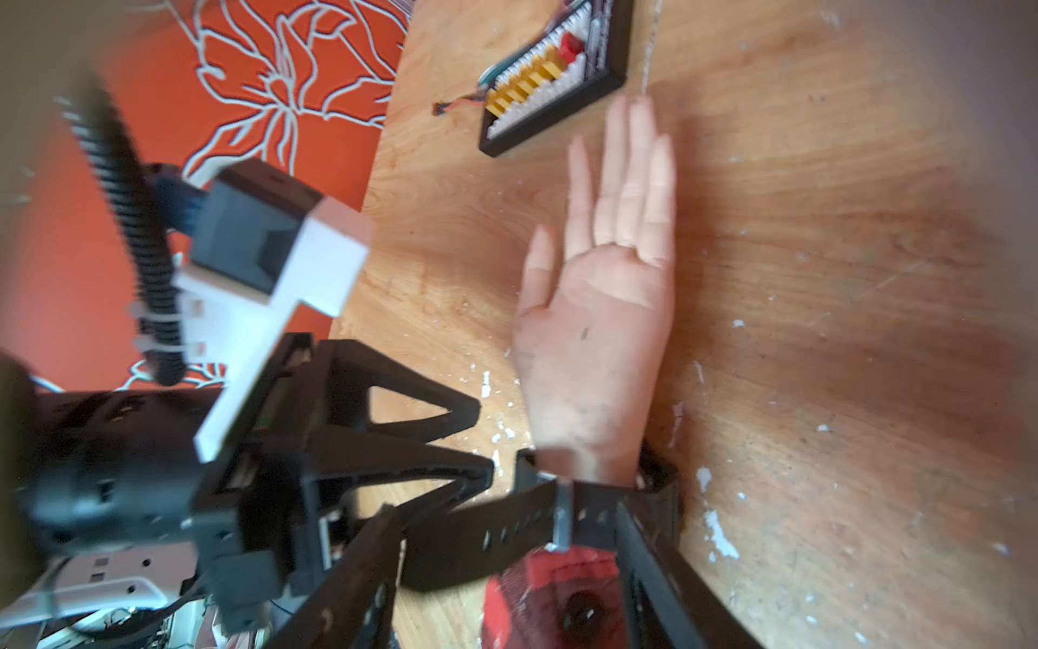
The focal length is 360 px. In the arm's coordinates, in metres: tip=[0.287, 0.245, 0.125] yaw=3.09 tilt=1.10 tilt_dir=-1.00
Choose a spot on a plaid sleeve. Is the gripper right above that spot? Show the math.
Plaid sleeve: pixel (531, 591)
Spot straight below the gripper: (664, 502)
Gap right in the picture ≈ -0.034 m
Gap up in the picture ≈ -0.028 m
Picture right, in the arm's axes = (cos(yaw), sin(yaw)) = (cos(3.09), sin(3.09)) = (-0.999, 0.052)
Picture up, in the arm's axes = (-sin(yaw), cos(yaw)) = (-0.052, -0.999)
Move = gap right × picture right + gap up × picture up = -0.034 × (-0.999, 0.052) + (-0.028) × (-0.052, -0.999) = (0.035, 0.026) m
Target = tip + move = (0.287, 0.245) + (0.035, 0.026) = (0.322, 0.271) m
Length of the move = √(0.035² + 0.026²) = 0.044 m
Lined up (within 0.02 m)? 0.044 ≥ 0.02, so no
